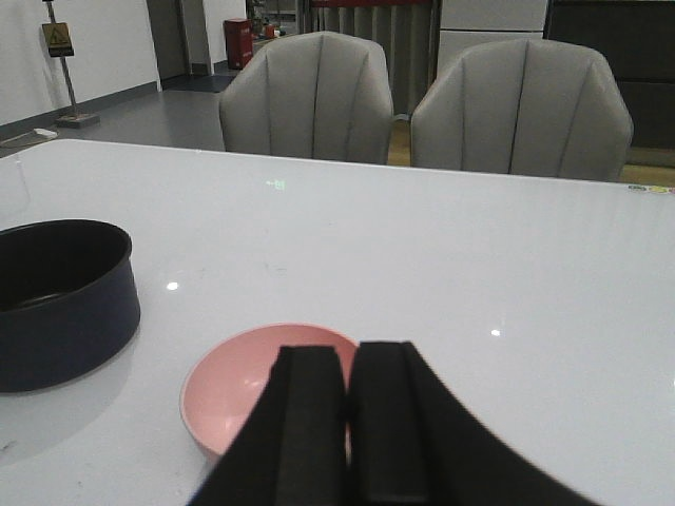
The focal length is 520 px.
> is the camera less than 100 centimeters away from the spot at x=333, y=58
No
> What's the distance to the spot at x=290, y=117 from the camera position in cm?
Around 142.6 centimeters
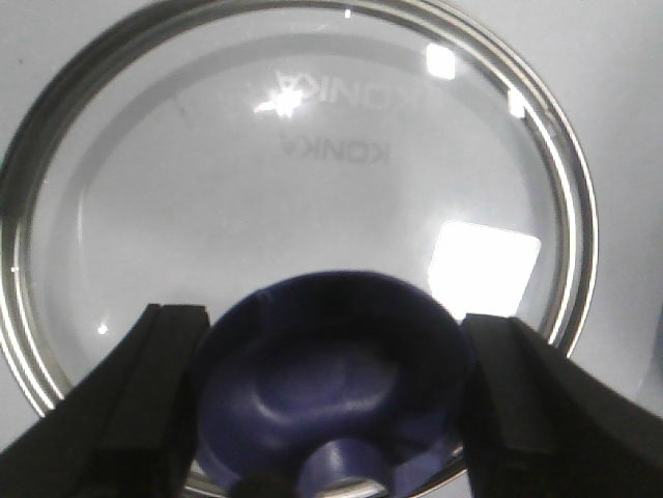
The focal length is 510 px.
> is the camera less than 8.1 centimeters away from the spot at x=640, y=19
No
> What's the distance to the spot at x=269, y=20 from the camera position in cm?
Around 14.5 centimeters
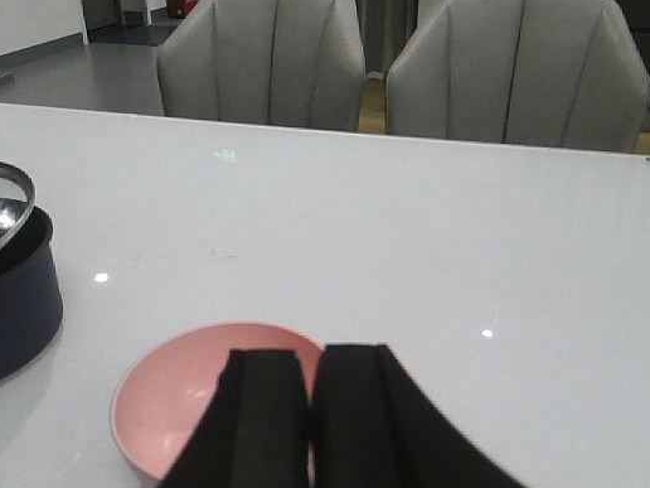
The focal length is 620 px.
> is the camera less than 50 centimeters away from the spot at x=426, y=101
No
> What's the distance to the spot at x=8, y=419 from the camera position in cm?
Around 42.0 centimeters
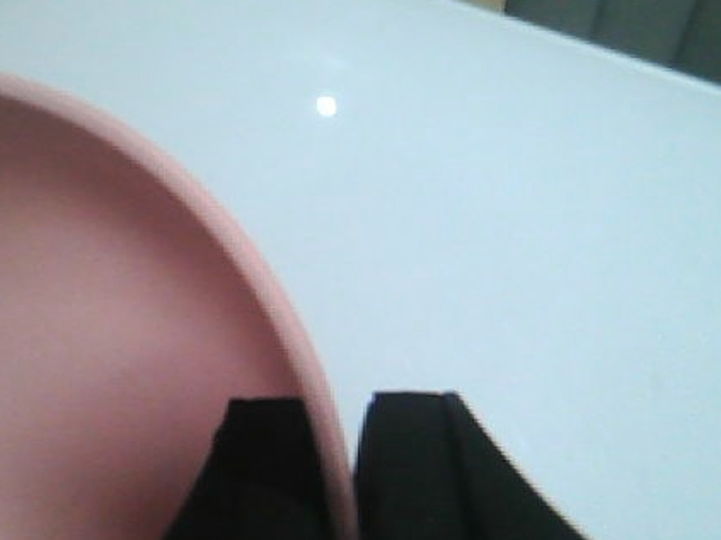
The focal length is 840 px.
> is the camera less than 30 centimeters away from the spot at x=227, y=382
Yes
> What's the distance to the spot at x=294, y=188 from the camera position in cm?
Around 52.6 centimeters
